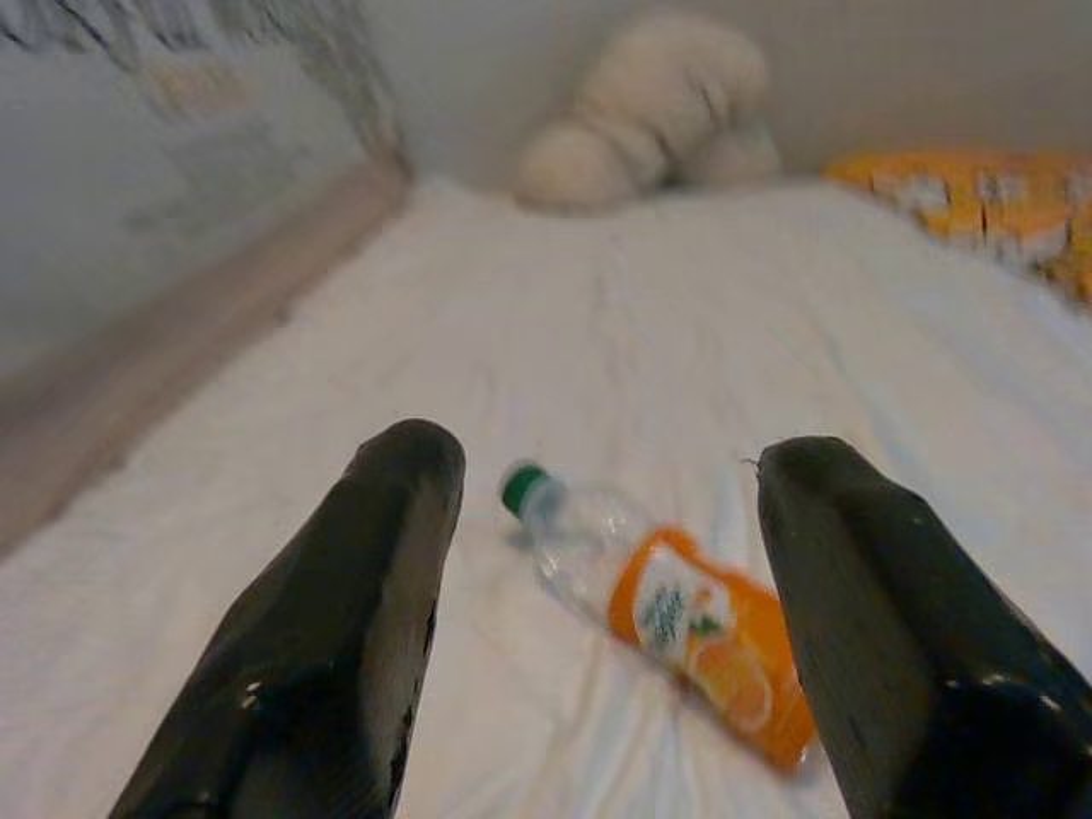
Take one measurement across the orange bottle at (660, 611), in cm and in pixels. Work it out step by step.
Real size: about 5.3 cm
Endpoints: (632, 647), (707, 554)
Size in pixels = sqrt((707 - 632)^2 + (647 - 554)^2) = 119 px
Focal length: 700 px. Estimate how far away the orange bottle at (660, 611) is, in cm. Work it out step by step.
Depth = focal length * real size / size in pixels = 700 * 5.3 / 119 = 31.2 cm
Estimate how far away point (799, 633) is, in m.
0.09
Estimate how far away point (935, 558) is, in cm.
6.6
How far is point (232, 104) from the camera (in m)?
0.73
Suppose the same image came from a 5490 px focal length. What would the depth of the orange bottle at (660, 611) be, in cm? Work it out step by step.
Depth = focal length * real size / size in pixels = 5490 * 5.3 / 119 = 244.5 cm
